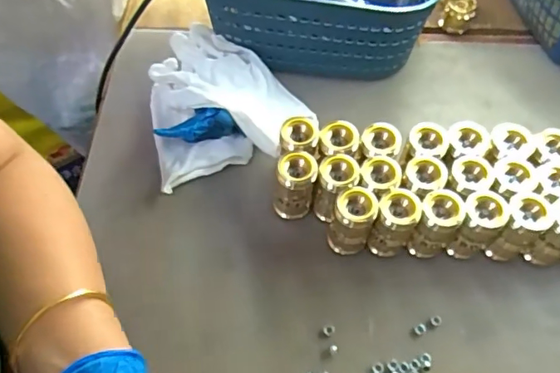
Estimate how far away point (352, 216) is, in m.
0.387
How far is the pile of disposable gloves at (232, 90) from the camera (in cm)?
46.8
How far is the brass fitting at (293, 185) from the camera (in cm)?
41.8
